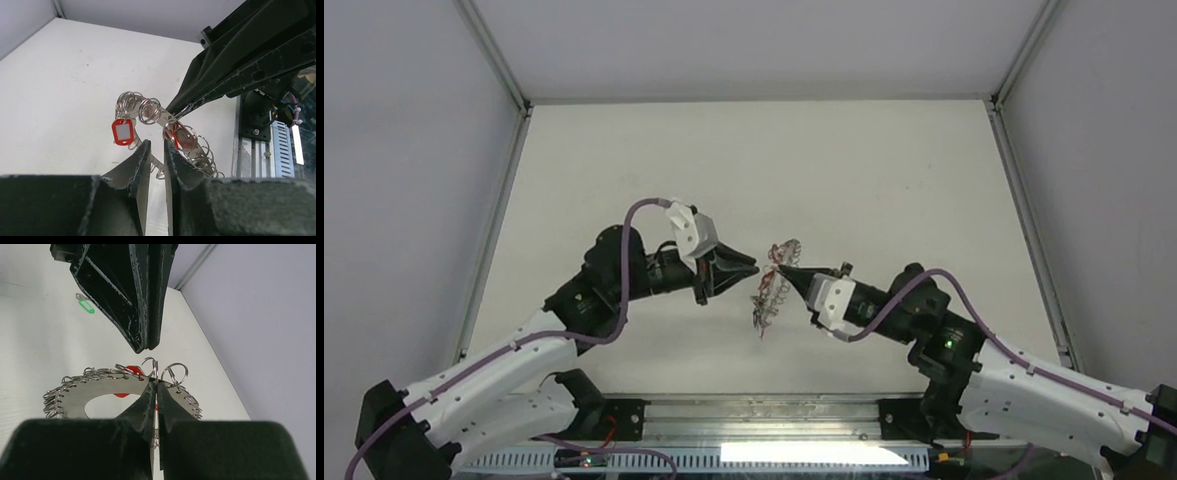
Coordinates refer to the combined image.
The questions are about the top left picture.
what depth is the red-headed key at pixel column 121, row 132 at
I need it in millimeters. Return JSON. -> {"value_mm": 193}
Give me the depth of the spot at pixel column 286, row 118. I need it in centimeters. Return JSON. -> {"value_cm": 48.9}
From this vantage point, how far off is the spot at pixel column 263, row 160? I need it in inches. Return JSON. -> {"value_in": 16.3}
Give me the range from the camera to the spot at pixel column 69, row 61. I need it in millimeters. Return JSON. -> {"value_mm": 586}
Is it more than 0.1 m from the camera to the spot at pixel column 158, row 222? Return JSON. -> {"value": true}
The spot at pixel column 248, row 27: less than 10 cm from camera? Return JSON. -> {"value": false}
